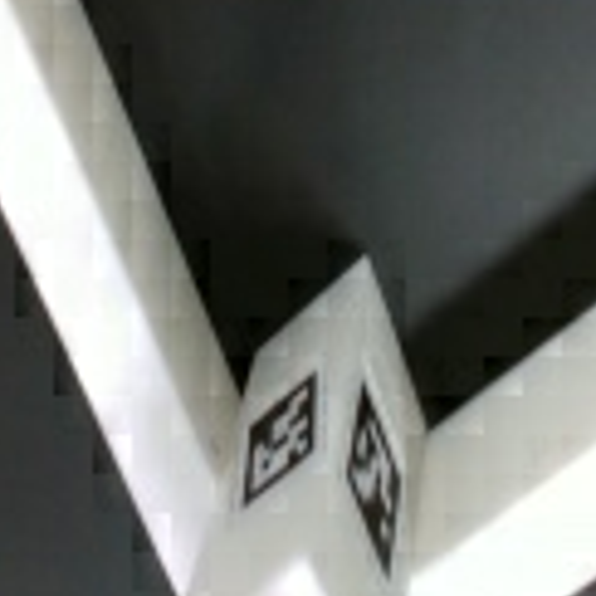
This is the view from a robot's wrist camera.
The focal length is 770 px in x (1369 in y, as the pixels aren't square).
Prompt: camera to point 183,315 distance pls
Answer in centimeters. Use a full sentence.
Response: Point 183,315 has a depth from the camera of 20 centimeters.

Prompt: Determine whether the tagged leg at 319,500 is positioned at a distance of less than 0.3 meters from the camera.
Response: yes

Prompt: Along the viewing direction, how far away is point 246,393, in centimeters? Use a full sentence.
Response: Measured from the camera, point 246,393 is 21 centimeters away.

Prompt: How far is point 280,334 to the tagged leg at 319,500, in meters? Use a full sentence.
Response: The distance from point 280,334 to the tagged leg at 319,500 is 0.05 meters.

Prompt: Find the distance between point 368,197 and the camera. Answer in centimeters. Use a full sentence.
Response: From the viewpoint of this photo, point 368,197 is 20 centimeters away.

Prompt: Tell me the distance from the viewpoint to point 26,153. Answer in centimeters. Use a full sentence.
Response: Point 26,153 lies at roughly 17 centimeters from the camera.

